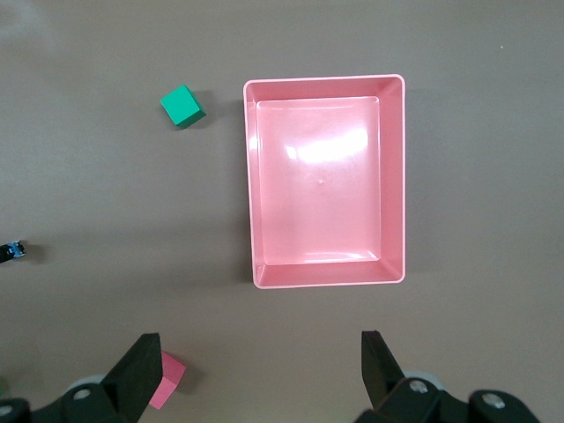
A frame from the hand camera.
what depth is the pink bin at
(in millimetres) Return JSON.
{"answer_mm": 608}
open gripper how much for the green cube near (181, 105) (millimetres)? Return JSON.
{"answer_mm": 51}
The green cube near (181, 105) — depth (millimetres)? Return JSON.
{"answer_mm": 559}
